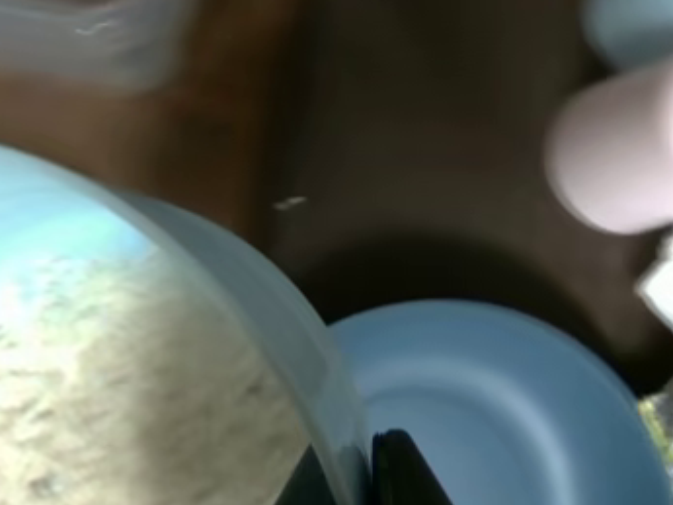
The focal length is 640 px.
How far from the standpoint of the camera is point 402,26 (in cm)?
30.3

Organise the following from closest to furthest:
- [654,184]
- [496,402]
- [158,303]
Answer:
[158,303], [654,184], [496,402]

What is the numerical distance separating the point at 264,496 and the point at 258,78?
211 millimetres

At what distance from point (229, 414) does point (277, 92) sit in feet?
0.639

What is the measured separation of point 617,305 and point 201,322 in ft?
0.782

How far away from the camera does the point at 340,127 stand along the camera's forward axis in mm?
297

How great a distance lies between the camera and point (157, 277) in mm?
137

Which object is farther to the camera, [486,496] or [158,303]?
[486,496]

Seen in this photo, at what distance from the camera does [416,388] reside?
28.6 cm

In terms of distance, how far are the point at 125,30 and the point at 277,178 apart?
0.108 m

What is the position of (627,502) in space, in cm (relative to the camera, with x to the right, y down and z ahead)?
(12.4, 10.6, 26.5)

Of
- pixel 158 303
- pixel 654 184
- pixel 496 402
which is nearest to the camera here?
pixel 158 303

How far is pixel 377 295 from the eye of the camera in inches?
11.60

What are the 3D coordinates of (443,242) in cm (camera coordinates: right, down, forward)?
(5.1, -0.5, 29.9)

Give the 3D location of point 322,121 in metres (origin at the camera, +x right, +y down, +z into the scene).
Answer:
(-0.006, -0.061, 0.297)

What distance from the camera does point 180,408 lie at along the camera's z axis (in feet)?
0.448

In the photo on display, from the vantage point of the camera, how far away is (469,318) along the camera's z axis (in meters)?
0.255

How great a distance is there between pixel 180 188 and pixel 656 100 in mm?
202

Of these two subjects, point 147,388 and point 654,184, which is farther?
point 654,184

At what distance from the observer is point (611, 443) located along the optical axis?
26.5 cm

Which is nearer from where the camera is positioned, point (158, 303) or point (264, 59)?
point (158, 303)

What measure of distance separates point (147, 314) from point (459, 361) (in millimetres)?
171

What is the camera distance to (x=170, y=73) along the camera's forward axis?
29.2cm
